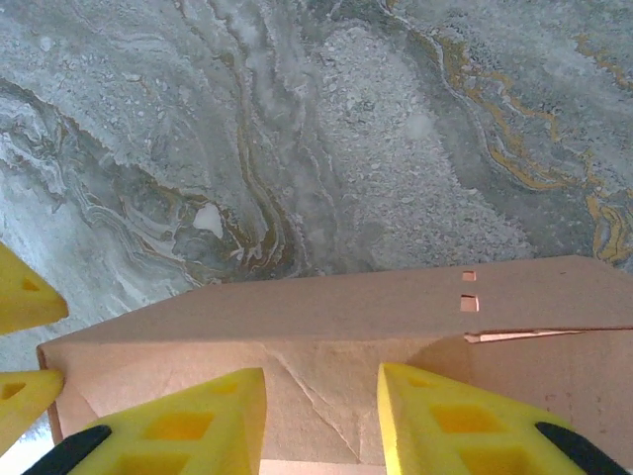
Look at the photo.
(1) From the camera, how far is the spot at x=293, y=287 in centimetres?
Solution: 18.0
(2) How far is the spot at x=333, y=347 away from the spot at x=454, y=372 in centimetres?
Solution: 2.9
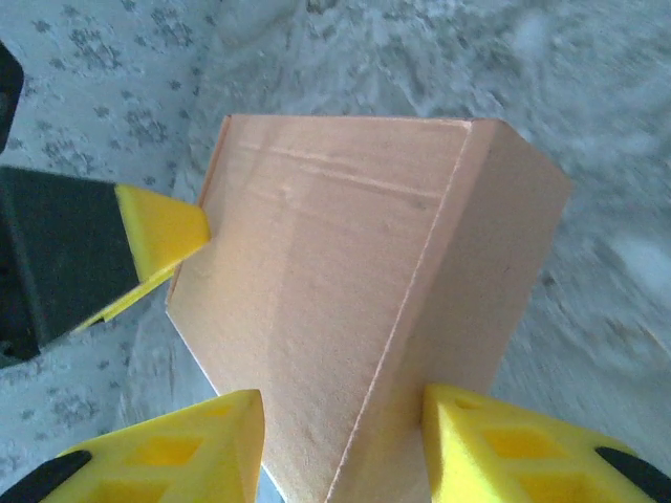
(3) From the camera, how far is the spot at x=566, y=354 in centimetres?
Solution: 14.4
(4) How far is the spot at x=195, y=333 away from the spot at x=41, y=396 in centimetres?
Solution: 40.4
